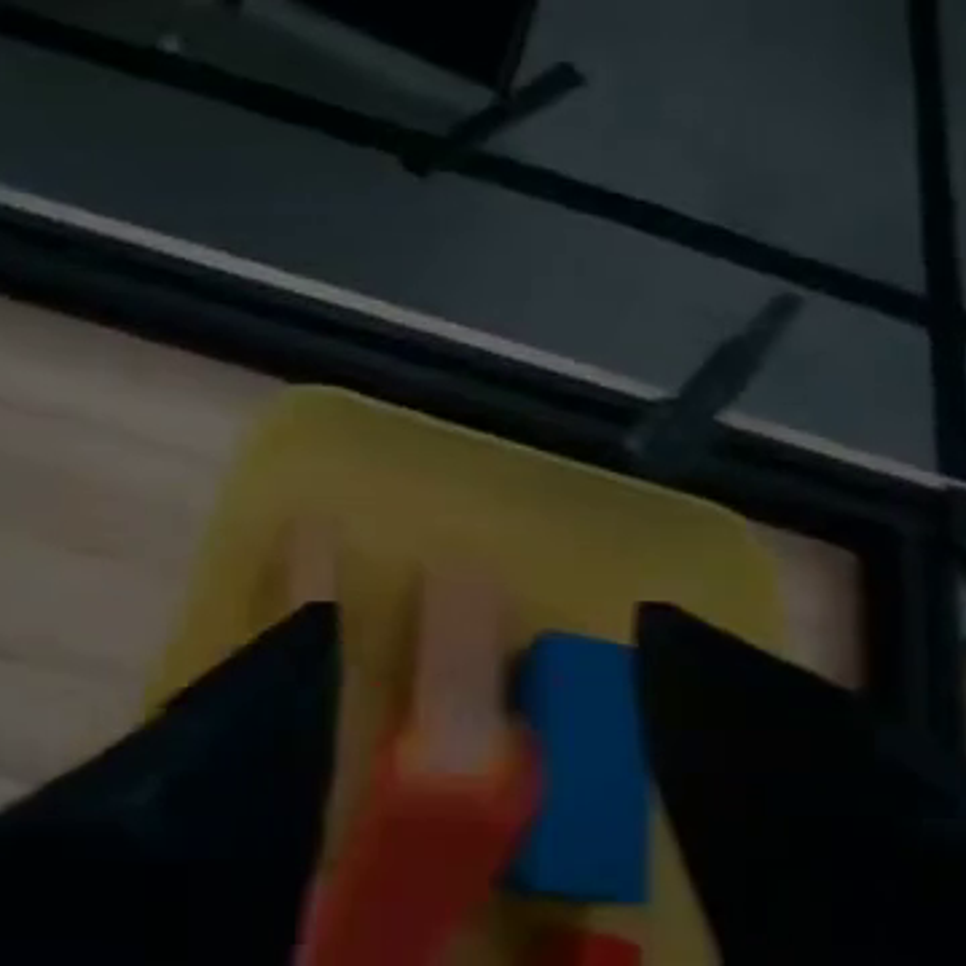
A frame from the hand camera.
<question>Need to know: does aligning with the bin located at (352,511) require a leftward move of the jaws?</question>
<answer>Yes</answer>
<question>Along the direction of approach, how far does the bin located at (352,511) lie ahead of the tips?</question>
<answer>89 mm</answer>
